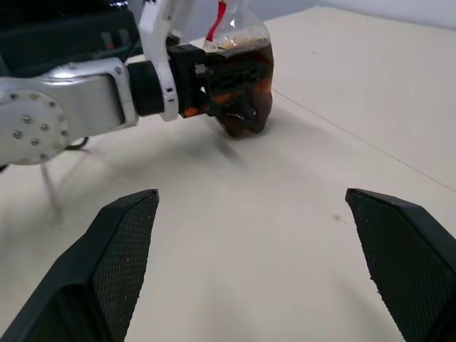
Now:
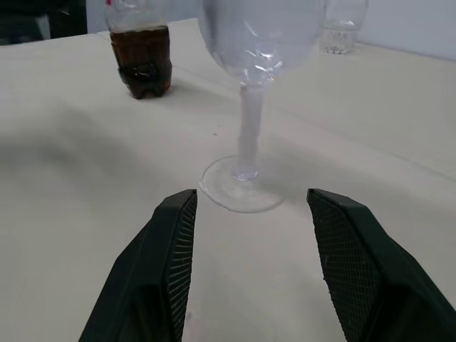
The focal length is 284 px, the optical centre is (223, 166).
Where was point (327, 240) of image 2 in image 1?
on the gripper
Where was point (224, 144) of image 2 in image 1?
hidden
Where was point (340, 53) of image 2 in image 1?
out of view
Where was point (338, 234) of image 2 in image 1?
on the gripper
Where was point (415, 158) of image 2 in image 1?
out of view
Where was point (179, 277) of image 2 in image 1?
on the gripper
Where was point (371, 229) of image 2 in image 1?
on the gripper
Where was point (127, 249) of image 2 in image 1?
on the gripper
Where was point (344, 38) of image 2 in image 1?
out of view
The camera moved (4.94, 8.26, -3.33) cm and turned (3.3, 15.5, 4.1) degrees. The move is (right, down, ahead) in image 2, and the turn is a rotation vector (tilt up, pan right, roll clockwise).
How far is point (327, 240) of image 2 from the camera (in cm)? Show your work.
Same point in image 1: it moves with the camera, so can't triangulate
Depth ≈ 8.4 cm
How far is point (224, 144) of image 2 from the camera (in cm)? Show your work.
Same point in image 1: hidden, so can't triangulate
Depth ≈ 28.3 cm
